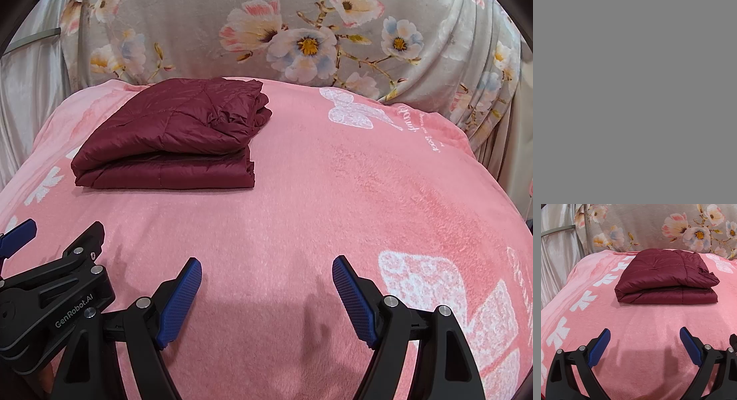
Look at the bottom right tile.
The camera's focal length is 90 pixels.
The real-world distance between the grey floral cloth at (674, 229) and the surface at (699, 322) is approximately 580 millimeters.
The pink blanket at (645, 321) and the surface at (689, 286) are 119 millimeters apart.
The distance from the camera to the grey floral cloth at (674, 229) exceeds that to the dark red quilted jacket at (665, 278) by 250 millimeters.
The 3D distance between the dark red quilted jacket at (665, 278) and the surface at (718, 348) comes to 165 millimeters.
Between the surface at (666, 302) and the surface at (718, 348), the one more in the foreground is the surface at (718, 348).
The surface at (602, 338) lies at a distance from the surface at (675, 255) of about 284 millimeters.
